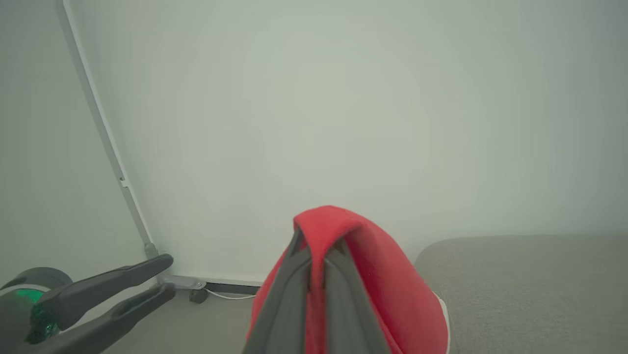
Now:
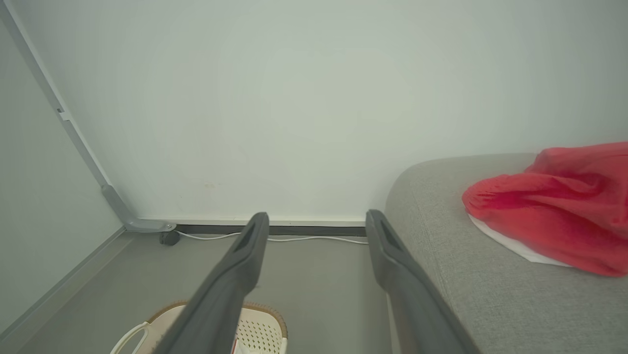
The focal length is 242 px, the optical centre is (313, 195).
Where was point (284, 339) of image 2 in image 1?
out of view
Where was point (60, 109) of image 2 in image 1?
[122, 178]
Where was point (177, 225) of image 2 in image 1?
[207, 283]
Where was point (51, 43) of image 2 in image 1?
[124, 126]
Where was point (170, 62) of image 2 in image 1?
[220, 145]
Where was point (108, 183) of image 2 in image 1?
[150, 241]
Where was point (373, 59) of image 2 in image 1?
[393, 146]
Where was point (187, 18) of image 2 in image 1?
[238, 114]
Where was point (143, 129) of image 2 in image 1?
[190, 197]
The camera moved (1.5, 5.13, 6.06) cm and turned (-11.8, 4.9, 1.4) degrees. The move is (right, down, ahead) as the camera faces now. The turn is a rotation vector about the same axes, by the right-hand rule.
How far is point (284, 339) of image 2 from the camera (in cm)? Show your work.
Match in image 1: out of view, so can't triangulate
Estimated depth ~ 41.0 cm
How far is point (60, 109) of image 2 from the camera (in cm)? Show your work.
Match in image 1: (122, 178)
Lens distortion: too large to triangulate
Estimated depth ~ 70.7 cm
